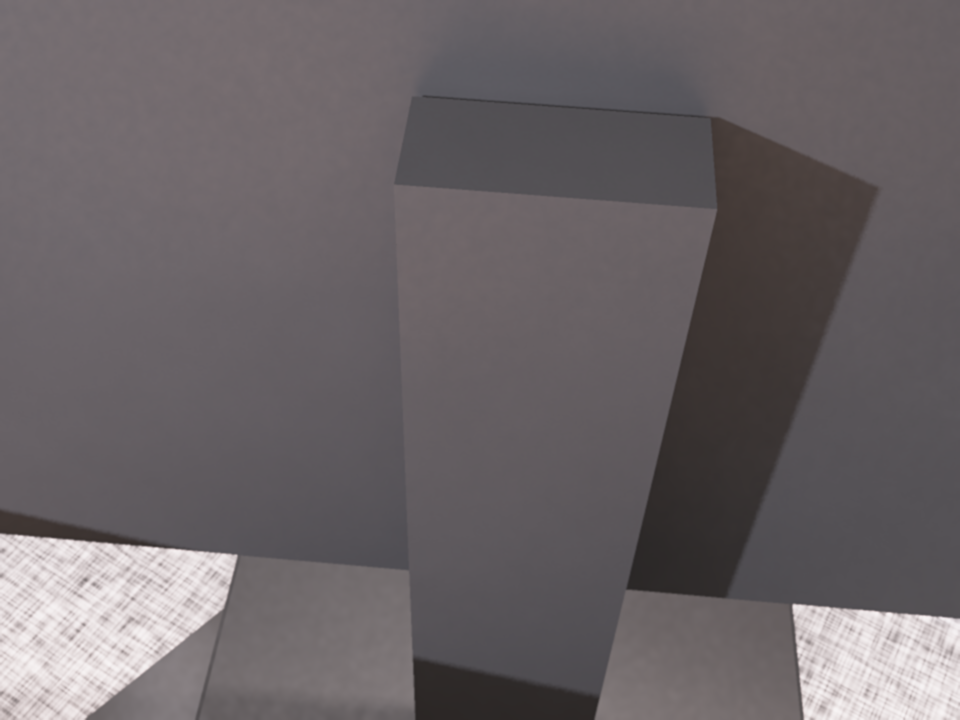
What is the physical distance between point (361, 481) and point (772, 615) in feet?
0.686

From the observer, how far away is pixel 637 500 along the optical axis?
10.32 inches

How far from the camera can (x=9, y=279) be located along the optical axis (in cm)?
26.4

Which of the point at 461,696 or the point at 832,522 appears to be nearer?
the point at 832,522

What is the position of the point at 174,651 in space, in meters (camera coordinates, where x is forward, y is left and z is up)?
(0.442, 0.117, -0.111)

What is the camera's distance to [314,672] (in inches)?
16.84

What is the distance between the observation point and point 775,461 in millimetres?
290

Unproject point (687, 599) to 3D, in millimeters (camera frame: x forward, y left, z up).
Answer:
(452, -81, -93)

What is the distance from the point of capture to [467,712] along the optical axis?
0.355 m

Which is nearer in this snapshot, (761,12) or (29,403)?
(761,12)

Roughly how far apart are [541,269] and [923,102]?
0.074 meters

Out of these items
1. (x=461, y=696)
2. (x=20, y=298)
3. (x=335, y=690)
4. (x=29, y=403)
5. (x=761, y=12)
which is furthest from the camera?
(x=335, y=690)

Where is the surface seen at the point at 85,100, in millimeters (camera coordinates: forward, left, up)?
(223, 76, 50)

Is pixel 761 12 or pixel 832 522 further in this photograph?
pixel 832 522

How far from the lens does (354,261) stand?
9.84 inches

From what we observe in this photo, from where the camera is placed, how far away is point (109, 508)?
0.334 meters

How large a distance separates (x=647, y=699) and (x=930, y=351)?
0.702ft

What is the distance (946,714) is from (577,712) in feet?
0.563

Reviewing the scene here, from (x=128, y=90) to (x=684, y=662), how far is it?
30.5cm

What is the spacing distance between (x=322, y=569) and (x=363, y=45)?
287mm

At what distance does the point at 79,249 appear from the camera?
0.254m

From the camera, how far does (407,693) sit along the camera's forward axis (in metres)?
0.423

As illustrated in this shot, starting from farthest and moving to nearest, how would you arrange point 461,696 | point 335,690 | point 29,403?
point 335,690, point 461,696, point 29,403
